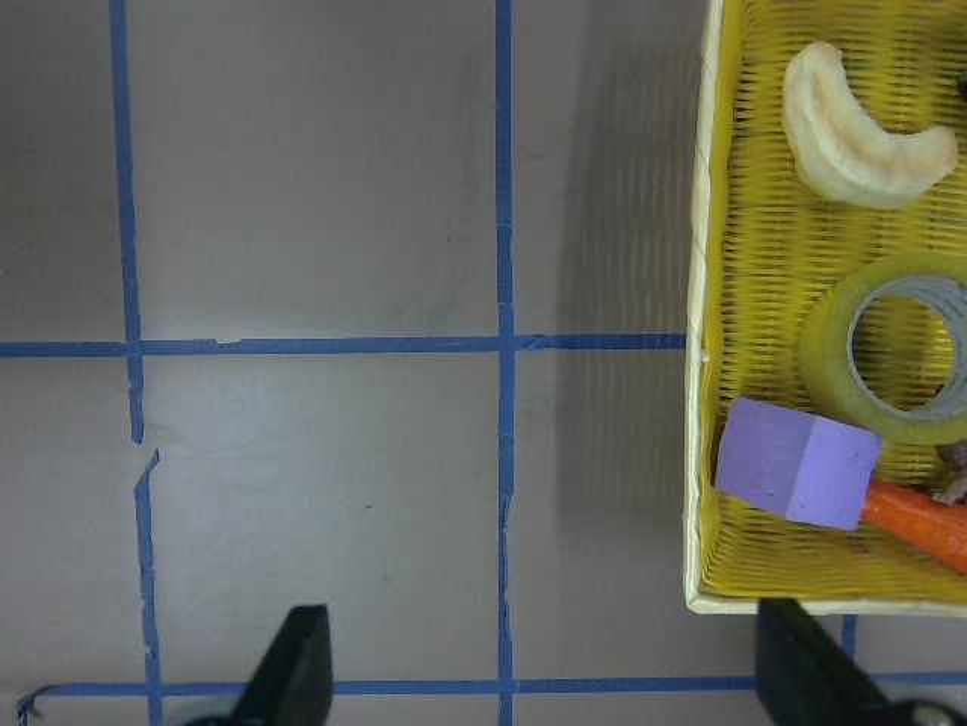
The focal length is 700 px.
<question>Could you tell me the side and height adjustment to line the gripper up with the tape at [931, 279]? Answer in centimeters. Leave out the unit. Count left and down as positive.</question>
<answer>[-24.0, -8.2]</answer>
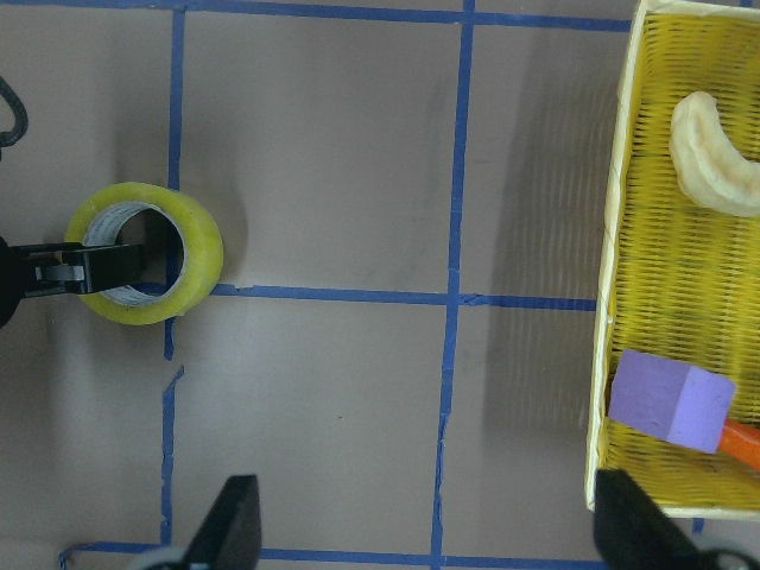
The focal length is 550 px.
<question>Could you tell me the side and height adjustment to line the gripper up with the tape at [96, 225]? Answer in centimeters. Leave out the unit. Positive means left and down.</question>
<answer>[23.7, -7.7]</answer>
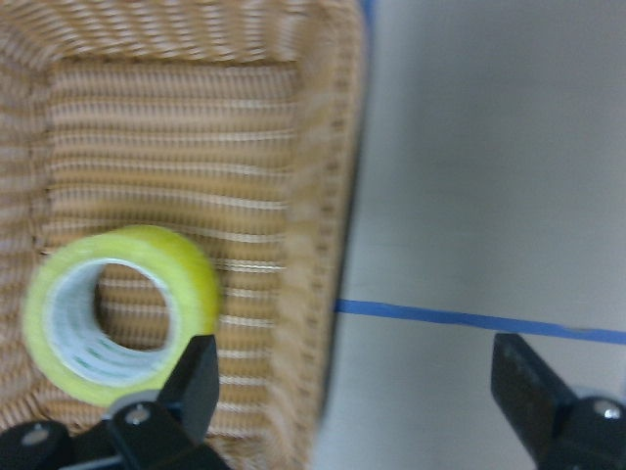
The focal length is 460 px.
<question>Could you tell me the side and height adjustment to line the gripper up with the tape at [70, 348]? Answer in centimeters. Leave out the unit. Count left and down as positive.</question>
<answer>[16.8, 5.6]</answer>
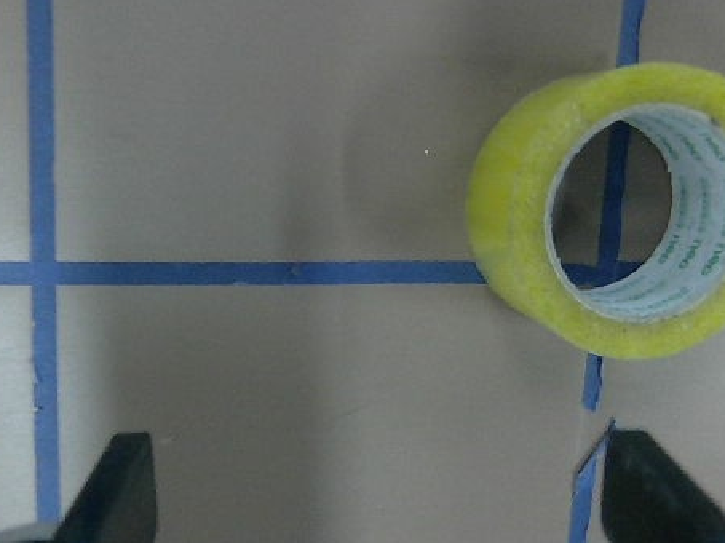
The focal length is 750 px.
<question>Could you tell me the side and height adjustment to line the gripper up with the tape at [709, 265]? Answer in centimeters. Leave out the unit. Positive means left and down.</question>
<answer>[-14.0, -1.2]</answer>
